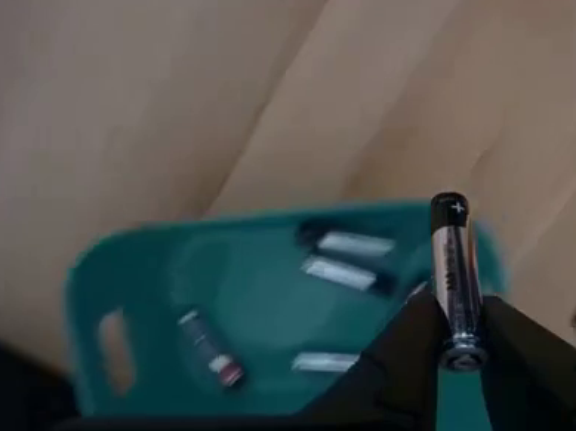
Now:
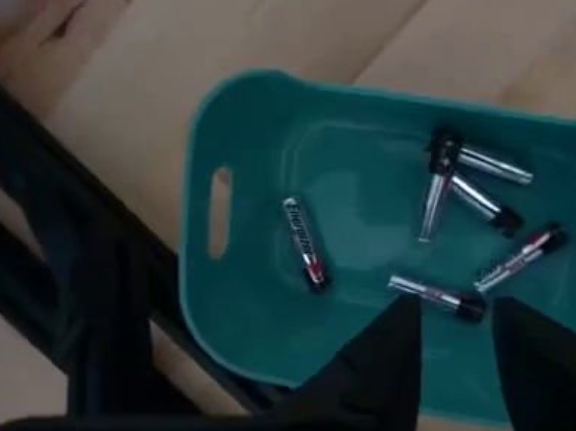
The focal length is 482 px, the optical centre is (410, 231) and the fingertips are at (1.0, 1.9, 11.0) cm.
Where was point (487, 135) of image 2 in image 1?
[344, 221]
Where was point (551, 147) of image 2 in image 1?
[404, 219]
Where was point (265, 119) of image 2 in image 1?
[139, 256]
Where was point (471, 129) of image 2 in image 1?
[333, 220]
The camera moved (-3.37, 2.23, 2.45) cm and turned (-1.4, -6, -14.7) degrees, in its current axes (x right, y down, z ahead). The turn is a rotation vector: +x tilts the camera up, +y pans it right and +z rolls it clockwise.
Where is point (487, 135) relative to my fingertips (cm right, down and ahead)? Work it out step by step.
Same point in image 1: (344, 221)
Lens distortion: small
Without the rotation = (344, 221) rotated by (1.4, 6, 14.7) degrees = (400, 200)
Shift in x = 400 − 487 = -87 px
Pixels from centre = 400 − 410 = -10 px
Depth = (focal length × move right − pixels from centre × move ahead) ÷ shift = (482 × (-3.37) − (-10) × 2.45) ÷ (-87) = (-1624.34 − (-24.5)) ÷ (-87) = -1599.84 ÷ (-87) = 18.4 cm
Right of the camera = (x − centre x) × depth ÷ focal length = (487 − 410) × 18.4 ÷ 482 = 2.9 cm
Down from the camera = (y − centre y) × depth ÷ focal length = (135 − 231) × 18.4 ÷ 482 = -3.7 cm
From the fingertips = (right, down, depth) − fingertips = (2.9, -3.7, 18.4) − (1.0, 1.9, 11.0) = (1.9, -5.6, 7.4) cm
Would the fingertips close on that exact spot? no
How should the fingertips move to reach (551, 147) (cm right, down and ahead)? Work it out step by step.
Same point in image 1: (404, 219)
Lens distortion: small
Without the rotation = (404, 219) rotated by (1.4, 6, 14.7) degrees = (459, 213)
Shift in x = 459 − 551 = -92 px
Pixels from centre = 459 − 410 = 49 px
Depth = (focal length × move right − pixels from centre × move ahead) ÷ shift = (482 × (-3.37) − 49 × 2.45) ÷ (-92) = (-1624.34 − 120.05) ÷ (-92) = -1744.39 ÷ (-92) = 19.0 cm
Right of the camera = (x − centre x) × depth ÷ focal length = (551 − 410) × 19.0 ÷ 482 = 5.6 cm
Down from the camera = (y − centre y) × depth ÷ focal length = (147 − 231) × 19.0 ÷ 482 = -3.3 cm
From the fingertips = (right, down, depth) − fingertips = (5.6, -3.3, 19.0) − (1.0, 1.9, 11.0) = (4.6, -5.2, 8.0) cm
Would the fingertips close on that exact spot? no
